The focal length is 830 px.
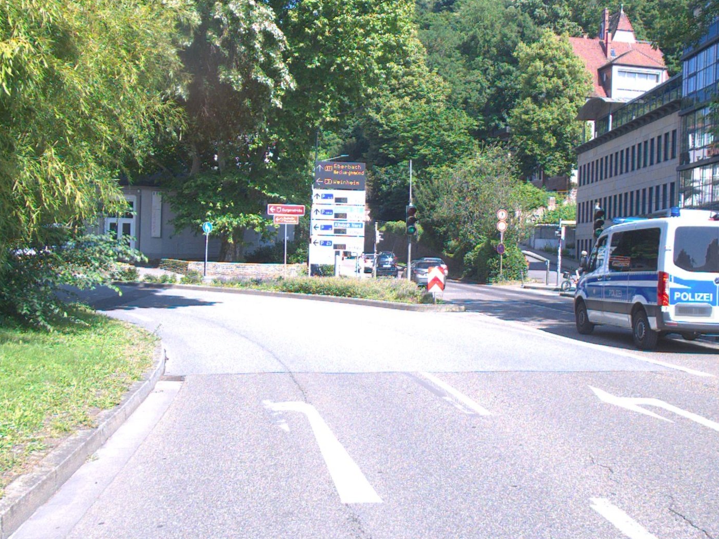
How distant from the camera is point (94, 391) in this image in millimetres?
8325

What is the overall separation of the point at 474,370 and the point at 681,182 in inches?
1802

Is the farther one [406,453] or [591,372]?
[591,372]

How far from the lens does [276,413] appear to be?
326 inches

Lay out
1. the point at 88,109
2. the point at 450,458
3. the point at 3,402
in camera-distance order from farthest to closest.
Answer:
the point at 88,109 → the point at 3,402 → the point at 450,458

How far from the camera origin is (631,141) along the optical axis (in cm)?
6415

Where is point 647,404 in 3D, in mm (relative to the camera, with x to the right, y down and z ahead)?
(3056, 1363, 8898)

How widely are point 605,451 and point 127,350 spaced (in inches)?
292

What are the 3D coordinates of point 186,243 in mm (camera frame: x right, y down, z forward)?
(-12336, -1782, 59531)

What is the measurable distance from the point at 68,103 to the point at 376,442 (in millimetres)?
9614

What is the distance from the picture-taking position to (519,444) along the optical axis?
6.91m

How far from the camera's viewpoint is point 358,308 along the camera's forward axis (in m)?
26.0

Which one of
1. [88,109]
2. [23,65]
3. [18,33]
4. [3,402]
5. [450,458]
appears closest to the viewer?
[450,458]

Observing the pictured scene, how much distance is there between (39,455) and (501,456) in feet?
11.1

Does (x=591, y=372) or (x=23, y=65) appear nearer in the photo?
(x=23, y=65)

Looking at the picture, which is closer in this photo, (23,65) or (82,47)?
(23,65)

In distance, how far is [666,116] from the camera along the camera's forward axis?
56950 mm

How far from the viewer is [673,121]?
55.4 metres

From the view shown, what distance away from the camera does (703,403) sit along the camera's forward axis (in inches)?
354

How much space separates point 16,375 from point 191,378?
236 cm

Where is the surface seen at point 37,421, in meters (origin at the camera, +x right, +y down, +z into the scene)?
(-2.53, 1.14, 6.55)

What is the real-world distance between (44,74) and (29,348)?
361 centimetres

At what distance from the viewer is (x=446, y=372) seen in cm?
1123
